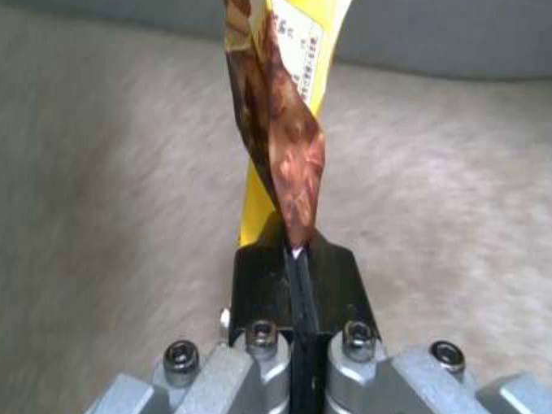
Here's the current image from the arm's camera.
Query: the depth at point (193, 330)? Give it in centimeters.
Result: 24.1
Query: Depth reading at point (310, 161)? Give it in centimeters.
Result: 12.9
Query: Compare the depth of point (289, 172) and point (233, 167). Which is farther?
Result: point (233, 167)
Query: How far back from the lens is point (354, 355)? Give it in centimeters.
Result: 9.4
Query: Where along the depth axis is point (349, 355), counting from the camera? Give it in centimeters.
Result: 9.5
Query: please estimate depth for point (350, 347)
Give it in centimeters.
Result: 9.5
